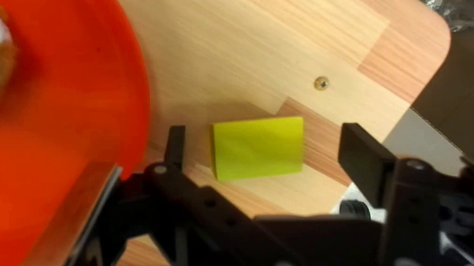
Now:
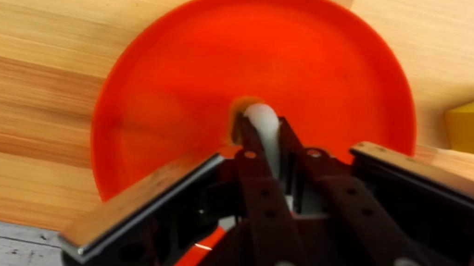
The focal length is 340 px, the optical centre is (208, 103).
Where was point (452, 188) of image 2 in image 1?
on the gripper
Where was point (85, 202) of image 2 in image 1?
out of view
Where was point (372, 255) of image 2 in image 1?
on the gripper
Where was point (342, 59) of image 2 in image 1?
[94, 26]
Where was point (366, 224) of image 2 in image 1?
on the gripper
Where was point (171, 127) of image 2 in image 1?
out of view
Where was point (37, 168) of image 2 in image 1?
out of view
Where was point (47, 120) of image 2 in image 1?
out of view
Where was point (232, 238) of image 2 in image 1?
on the gripper
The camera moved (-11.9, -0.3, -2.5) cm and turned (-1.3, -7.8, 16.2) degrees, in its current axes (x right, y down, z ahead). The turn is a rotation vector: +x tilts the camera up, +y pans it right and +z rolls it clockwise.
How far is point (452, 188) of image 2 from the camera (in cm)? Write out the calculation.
Match in image 1: it moves with the camera, so can't triangulate
Estimated depth ≈ 10.4 cm
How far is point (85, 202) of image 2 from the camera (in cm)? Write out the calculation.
Match in image 1: out of view, so can't triangulate
Estimated depth ≈ 22.3 cm
